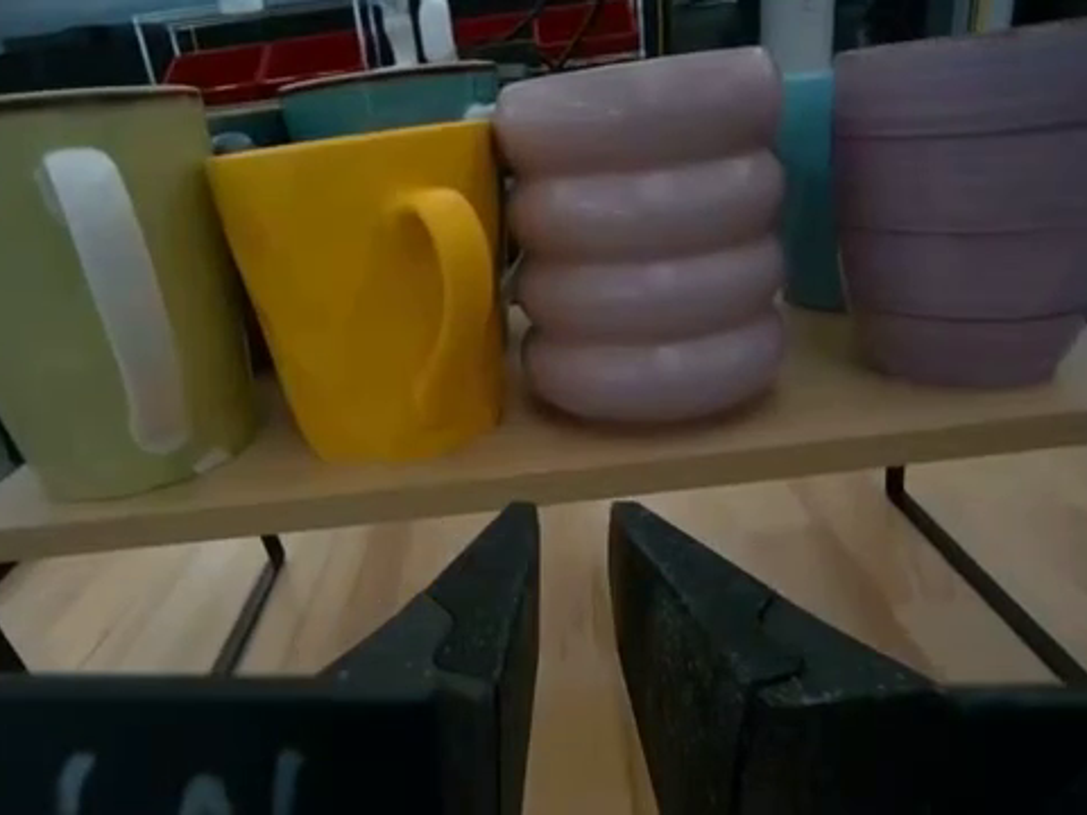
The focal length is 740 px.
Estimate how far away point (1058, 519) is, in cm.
40.4
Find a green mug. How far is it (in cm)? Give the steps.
Position in the image: (426, 93)
Endpoints: (283, 113), (496, 84)
Apparent size = sqrt((496 - 283)**2 + (113 - 84)**2) = 215 px
Physical size ~ 8.9 cm
Depth = focal length * physical size / apparent size = 740 * 8.9 / 215 = 30.6 cm
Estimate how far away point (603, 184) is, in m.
0.199
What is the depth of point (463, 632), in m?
0.066
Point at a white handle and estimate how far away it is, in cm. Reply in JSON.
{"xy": [84, 179], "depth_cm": 18.9}
